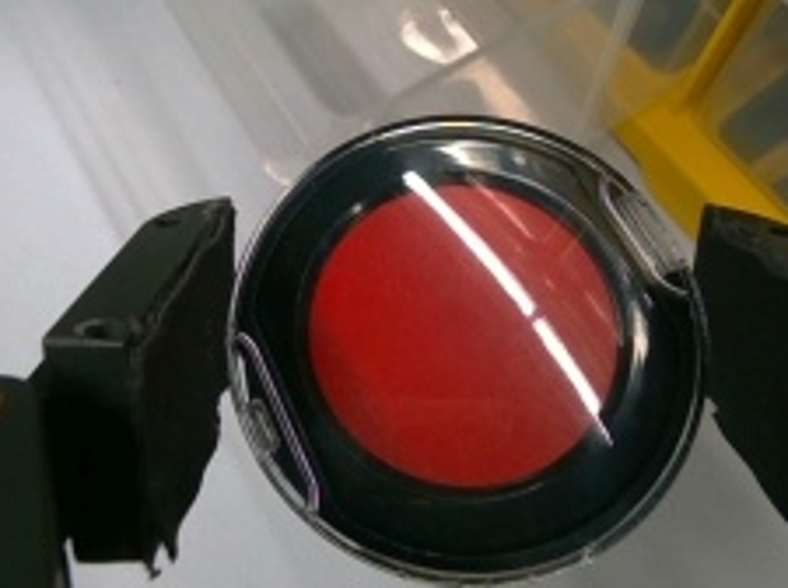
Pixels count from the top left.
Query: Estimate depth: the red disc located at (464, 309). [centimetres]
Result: Somewhere near 8.7 centimetres.
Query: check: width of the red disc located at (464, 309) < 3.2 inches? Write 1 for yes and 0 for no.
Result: 1
